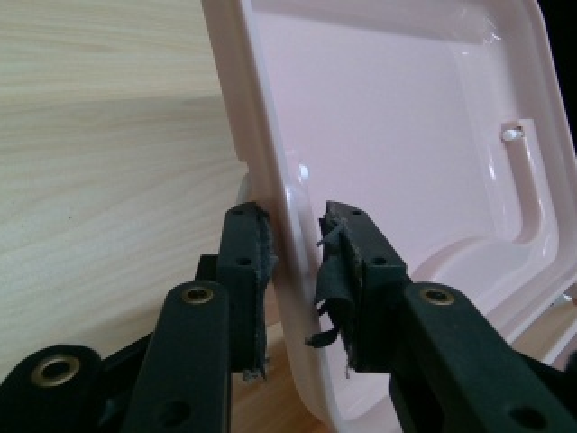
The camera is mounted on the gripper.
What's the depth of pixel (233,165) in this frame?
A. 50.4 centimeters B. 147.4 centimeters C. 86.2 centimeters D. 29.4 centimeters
D
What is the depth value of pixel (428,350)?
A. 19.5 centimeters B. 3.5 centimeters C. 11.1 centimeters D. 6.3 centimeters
D
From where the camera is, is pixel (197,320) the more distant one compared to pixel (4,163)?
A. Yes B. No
B
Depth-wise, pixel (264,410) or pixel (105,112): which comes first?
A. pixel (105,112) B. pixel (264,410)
B
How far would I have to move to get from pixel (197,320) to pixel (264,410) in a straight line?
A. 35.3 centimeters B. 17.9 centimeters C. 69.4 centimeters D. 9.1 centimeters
B
